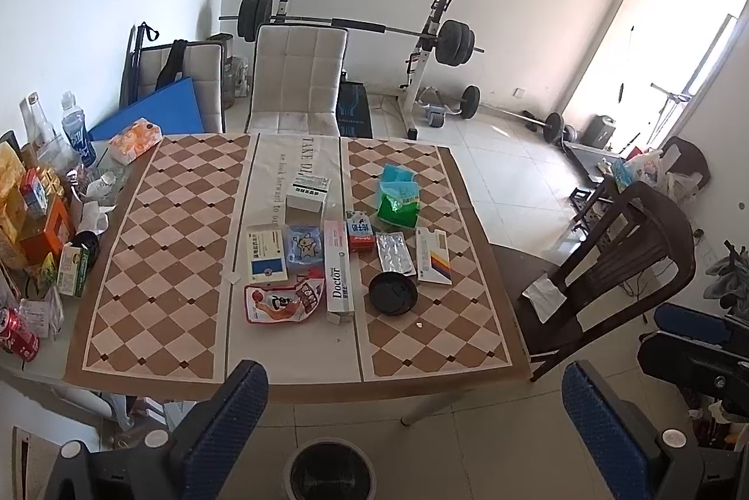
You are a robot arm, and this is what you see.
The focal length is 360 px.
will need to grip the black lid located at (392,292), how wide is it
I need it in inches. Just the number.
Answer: 3.6
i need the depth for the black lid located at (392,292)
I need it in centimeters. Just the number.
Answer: 66.8
